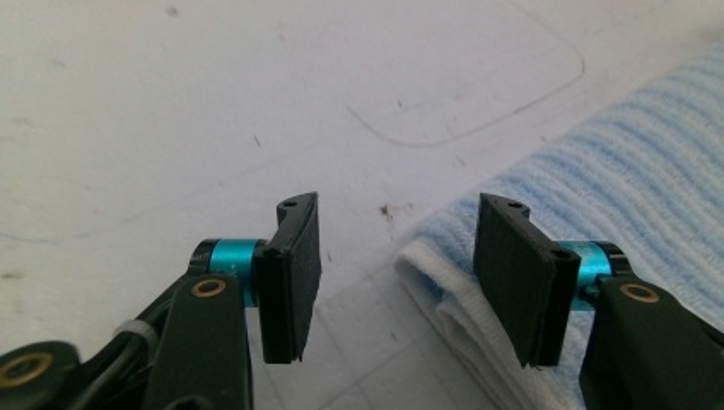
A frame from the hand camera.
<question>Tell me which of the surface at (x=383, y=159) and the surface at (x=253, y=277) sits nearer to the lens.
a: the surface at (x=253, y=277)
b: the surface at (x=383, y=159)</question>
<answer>a</answer>
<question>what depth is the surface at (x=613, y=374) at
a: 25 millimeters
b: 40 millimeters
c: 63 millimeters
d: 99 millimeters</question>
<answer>c</answer>
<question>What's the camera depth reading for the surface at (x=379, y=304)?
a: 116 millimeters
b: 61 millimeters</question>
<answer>a</answer>
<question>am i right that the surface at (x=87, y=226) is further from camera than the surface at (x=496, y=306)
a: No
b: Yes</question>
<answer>b</answer>
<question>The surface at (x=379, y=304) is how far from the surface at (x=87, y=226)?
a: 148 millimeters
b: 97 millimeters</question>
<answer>b</answer>
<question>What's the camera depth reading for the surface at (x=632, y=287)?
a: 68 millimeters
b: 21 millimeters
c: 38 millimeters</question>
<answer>a</answer>
